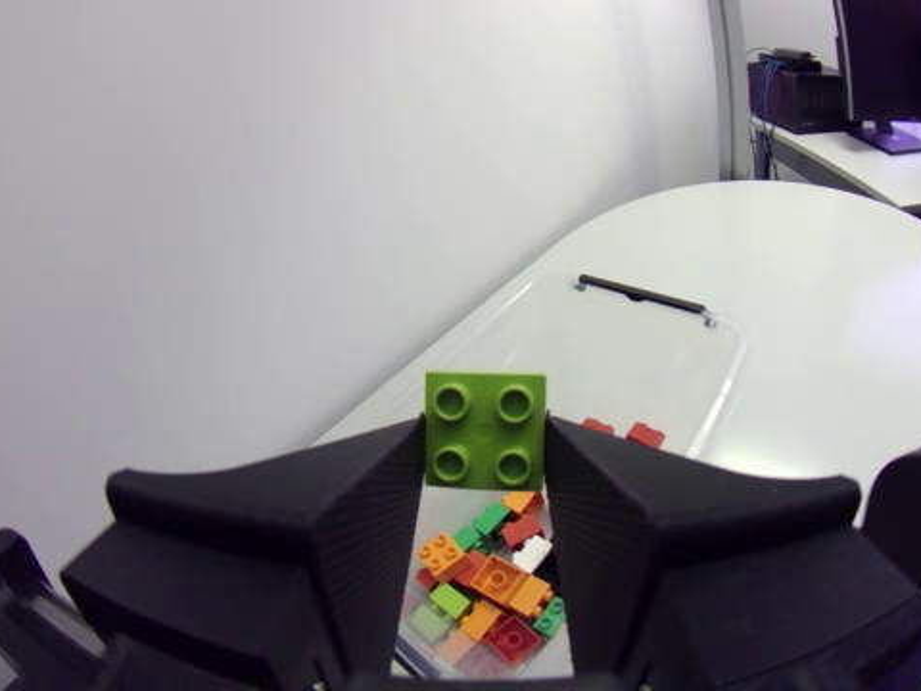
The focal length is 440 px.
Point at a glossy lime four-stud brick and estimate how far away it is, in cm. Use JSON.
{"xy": [484, 421], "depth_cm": 11.1}
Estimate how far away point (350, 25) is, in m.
0.406
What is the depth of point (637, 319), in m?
0.315
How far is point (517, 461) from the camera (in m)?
0.109
